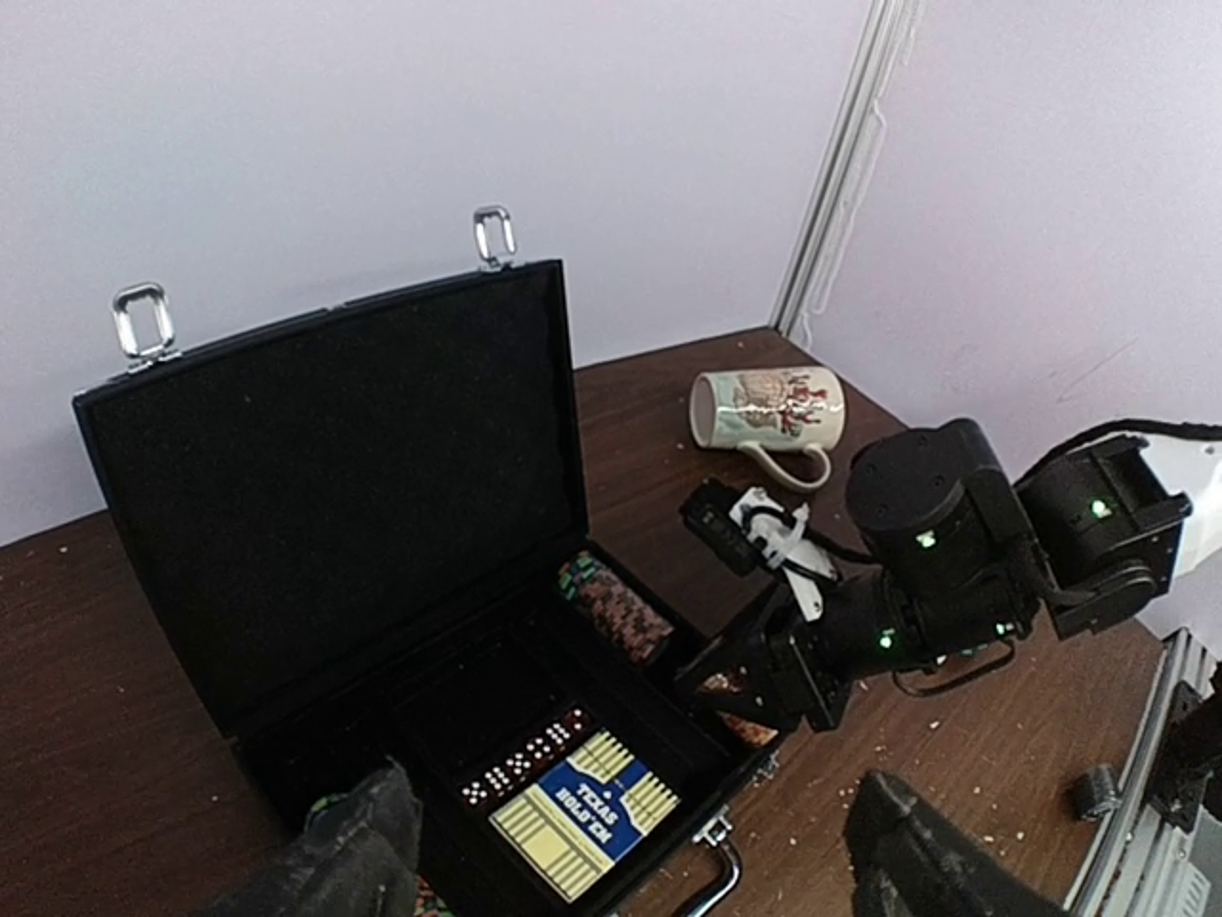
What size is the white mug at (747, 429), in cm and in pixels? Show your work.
Actual size ≈ 15.5 cm
Edge pixels: (692, 429), (842, 429)
Apparent size = 842 - 692 = 150 px
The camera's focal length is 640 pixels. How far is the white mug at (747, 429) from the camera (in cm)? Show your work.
Depth = focal length × actual size / apparent size = 640 × 15.5 / 150 = 66.1 cm
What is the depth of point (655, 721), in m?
0.385
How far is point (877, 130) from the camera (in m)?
0.738
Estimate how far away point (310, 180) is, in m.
0.415
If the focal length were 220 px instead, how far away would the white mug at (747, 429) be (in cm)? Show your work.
Depth = focal length × actual size / apparent size = 220 × 15.5 / 150 = 22.7 cm
